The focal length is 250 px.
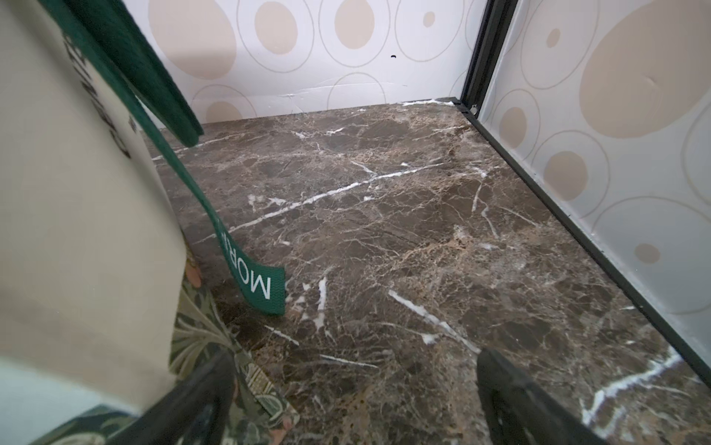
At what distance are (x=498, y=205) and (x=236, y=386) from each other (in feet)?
0.864

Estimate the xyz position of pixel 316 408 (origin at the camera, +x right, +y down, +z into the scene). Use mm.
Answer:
(-23, 106, 152)

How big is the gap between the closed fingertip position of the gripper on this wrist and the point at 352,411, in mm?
78

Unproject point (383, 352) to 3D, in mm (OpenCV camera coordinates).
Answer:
(20, 84, 169)

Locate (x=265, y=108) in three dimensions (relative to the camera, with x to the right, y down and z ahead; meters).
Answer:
(-0.148, -0.175, 0.416)

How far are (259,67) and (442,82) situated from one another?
0.304 m

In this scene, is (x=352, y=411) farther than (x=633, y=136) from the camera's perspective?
No

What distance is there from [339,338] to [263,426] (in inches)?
2.48

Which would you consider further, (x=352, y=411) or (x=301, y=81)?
(x=301, y=81)

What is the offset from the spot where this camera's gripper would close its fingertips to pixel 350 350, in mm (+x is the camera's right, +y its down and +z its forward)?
(-3, 32, 76)

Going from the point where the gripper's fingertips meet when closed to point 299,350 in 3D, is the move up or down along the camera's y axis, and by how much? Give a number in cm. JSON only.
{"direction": "down", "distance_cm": 3.3}

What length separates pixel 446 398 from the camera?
0.497 ft

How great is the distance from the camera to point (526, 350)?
0.550 feet

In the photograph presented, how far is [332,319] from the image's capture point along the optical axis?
18.5 cm

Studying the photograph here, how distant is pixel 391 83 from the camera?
424mm

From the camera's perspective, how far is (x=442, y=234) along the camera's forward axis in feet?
0.758

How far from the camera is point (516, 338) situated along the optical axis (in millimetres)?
172

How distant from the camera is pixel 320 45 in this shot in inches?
14.65

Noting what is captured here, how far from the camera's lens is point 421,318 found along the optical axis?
0.183m

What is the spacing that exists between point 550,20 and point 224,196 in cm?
43.6

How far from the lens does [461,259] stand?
21.4cm

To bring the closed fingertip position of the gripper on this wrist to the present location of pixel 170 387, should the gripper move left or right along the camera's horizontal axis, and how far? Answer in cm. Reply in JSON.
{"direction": "left", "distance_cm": 5.8}

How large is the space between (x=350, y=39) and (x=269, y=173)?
234mm

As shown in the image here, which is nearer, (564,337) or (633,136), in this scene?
(564,337)

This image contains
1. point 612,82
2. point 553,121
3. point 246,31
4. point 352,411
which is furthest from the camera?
point 246,31

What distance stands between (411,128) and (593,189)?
0.221m

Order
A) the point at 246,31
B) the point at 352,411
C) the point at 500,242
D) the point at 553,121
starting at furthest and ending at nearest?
the point at 246,31 → the point at 553,121 → the point at 500,242 → the point at 352,411
